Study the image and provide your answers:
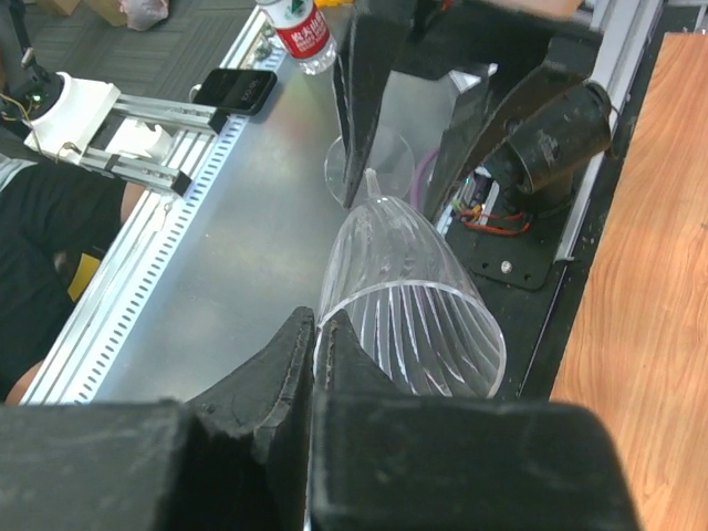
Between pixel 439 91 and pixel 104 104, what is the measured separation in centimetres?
58.2

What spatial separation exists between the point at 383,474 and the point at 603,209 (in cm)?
49.0

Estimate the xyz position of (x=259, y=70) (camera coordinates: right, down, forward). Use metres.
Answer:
(-0.144, -0.295, 0.709)

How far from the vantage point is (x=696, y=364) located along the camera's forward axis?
37.8 centimetres

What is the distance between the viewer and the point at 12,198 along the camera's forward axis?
92.2 centimetres

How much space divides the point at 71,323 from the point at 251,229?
0.31 m

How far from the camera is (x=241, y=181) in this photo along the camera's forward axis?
2.125ft

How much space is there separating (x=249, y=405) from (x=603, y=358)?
402 mm

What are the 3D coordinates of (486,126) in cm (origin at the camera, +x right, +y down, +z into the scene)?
(6.1, -6.4, 22.1)

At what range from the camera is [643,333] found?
1.312 ft

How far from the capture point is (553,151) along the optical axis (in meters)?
0.35

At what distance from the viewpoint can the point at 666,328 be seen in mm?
395

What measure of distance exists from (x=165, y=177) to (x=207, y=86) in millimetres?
175

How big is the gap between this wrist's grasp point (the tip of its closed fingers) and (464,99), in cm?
16.5

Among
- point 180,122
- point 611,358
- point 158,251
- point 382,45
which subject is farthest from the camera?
point 180,122

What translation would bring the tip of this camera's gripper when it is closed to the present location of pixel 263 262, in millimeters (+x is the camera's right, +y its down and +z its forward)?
(-98, -21, 429)

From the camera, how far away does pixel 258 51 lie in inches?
29.47

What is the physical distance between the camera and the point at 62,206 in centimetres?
90.8

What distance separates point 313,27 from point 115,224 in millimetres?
578

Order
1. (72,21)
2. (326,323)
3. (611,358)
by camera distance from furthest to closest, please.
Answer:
(72,21) → (611,358) → (326,323)

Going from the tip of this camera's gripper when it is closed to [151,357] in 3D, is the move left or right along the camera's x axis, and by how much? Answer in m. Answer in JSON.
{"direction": "left", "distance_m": 0.243}

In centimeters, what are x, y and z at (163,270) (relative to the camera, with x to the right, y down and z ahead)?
(-26.2, 0.7, 63.8)

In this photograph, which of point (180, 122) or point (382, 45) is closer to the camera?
point (382, 45)

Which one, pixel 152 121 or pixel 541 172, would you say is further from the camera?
pixel 152 121

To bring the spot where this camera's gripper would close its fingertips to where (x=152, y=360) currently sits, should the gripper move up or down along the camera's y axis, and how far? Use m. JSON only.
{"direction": "down", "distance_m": 0.101}

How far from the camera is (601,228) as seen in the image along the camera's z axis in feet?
1.48

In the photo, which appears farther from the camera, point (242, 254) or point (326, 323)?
point (242, 254)
